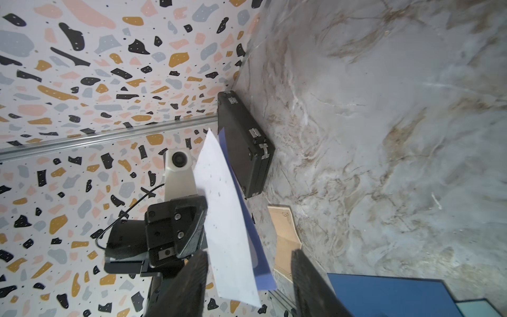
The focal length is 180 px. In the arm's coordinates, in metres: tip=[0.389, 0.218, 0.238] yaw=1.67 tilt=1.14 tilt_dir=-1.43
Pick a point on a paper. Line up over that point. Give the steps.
Paper: pixel (224, 223)
Going straight down, the gripper lands at: (454, 166)
Offset right in the picture ≈ -0.054 m
Offset up in the picture ≈ -0.030 m
Picture right, in the arm's axes = (cos(yaw), sin(yaw)) = (cos(1.67), sin(1.67)) = (-0.099, 0.995)
Picture up, in the arm's axes = (-sin(yaw), cos(yaw)) = (-0.995, -0.099)
Move = offset right × picture right + offset up × picture up = -0.054 × (-0.099, 0.995) + (-0.030) × (-0.995, -0.099) = (0.035, -0.051) m
Target = tip + move = (0.389, 0.218) + (0.035, -0.051) = (0.424, 0.167) m
Length of the move = √(0.035² + (-0.051)²) = 0.062 m
Lined up already (within 0.02 m)? 0.062 ≥ 0.02, so no
